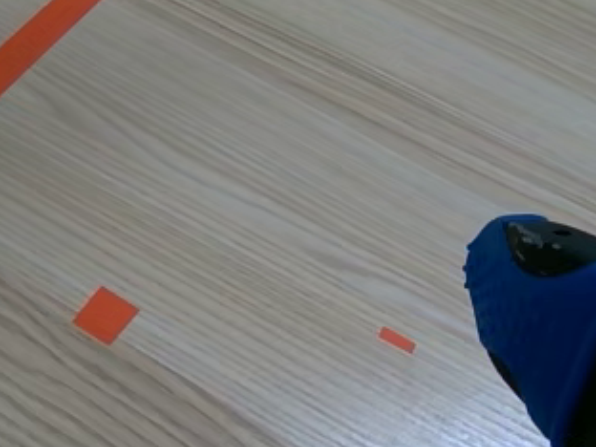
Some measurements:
Query: Not the pixel distance, the real one: how far is the point at (x=83, y=426) from the point at (x=2, y=310) (m)?
Result: 0.059
Query: Could you tell me how far apart the point at (x=344, y=279) and the point at (x=14, y=184) really are (m)?
Result: 0.153
Query: What depth would a depth sensor at the camera report for the point at (x=79, y=209) (m)?
Result: 0.324
Query: the point at (x=2, y=310) further than 0.43 meters from cam
Result: no
Query: What's the distance between the point at (x=390, y=279) and the point at (x=526, y=195) (m)?
Result: 0.092
Query: Tell me the distance from the viewpoint to the point at (x=390, y=279). Use m.
Result: 0.340
